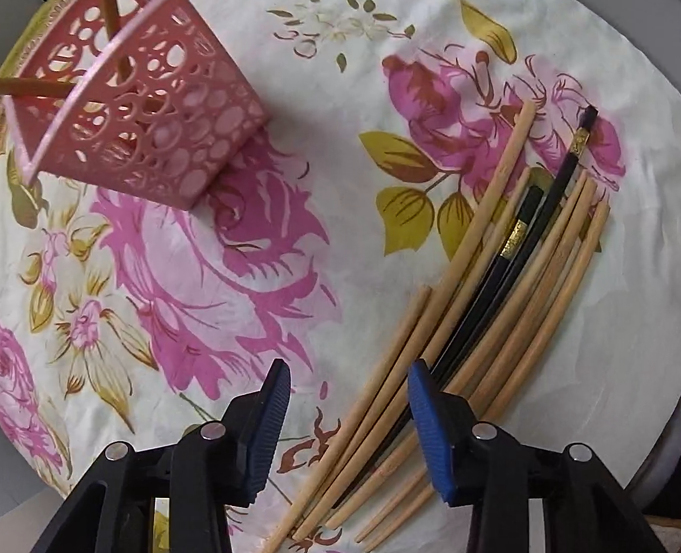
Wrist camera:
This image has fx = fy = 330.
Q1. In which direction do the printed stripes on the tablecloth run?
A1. The tablecloth is printed with flowers and leaves rather than stripes.

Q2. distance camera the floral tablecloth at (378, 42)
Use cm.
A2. That's 15 centimeters.

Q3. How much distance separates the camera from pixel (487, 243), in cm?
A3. 14 centimeters or so.

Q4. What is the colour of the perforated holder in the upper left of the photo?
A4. Pink

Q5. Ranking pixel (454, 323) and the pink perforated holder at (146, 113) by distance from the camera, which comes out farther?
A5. pixel (454, 323)

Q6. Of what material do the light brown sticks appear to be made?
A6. Wood

